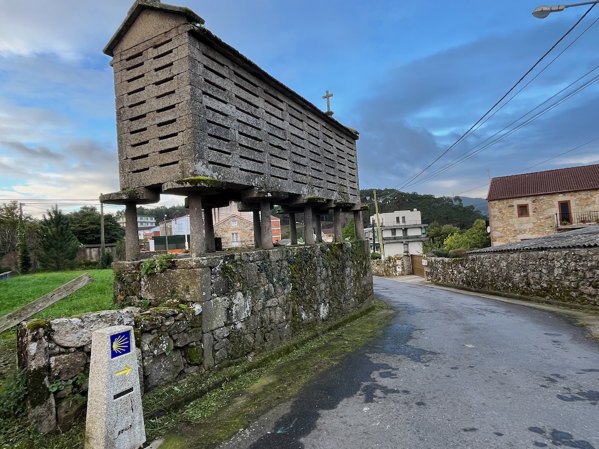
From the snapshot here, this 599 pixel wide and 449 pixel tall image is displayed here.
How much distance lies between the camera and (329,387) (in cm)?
516

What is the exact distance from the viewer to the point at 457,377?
5375 millimetres

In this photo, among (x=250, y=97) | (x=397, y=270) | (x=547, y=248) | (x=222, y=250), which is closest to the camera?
(x=250, y=97)

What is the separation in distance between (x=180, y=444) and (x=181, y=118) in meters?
4.66

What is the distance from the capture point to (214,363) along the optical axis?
550 cm

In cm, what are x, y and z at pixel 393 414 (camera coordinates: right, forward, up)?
(115, 420, -232)

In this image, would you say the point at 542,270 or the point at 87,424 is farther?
the point at 542,270

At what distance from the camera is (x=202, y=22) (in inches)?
237

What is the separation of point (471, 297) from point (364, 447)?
14.3 metres

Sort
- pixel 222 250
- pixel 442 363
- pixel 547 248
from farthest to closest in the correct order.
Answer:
pixel 547 248 > pixel 222 250 > pixel 442 363

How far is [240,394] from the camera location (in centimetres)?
495

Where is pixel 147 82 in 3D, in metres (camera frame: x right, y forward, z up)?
(-2.76, 6.23, 2.57)

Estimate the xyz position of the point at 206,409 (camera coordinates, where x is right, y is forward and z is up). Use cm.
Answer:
(-120, 445, -241)

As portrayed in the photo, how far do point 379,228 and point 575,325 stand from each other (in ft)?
88.0

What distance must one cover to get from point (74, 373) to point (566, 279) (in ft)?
47.8

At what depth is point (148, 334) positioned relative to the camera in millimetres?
4387

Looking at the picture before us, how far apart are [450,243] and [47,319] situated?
139ft

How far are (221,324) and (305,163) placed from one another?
5.22m

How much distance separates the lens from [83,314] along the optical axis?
3.81m

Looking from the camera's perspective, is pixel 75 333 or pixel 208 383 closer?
pixel 75 333

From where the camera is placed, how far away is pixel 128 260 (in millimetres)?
6426

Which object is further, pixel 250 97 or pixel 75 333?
pixel 250 97

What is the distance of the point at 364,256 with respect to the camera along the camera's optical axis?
13039 mm
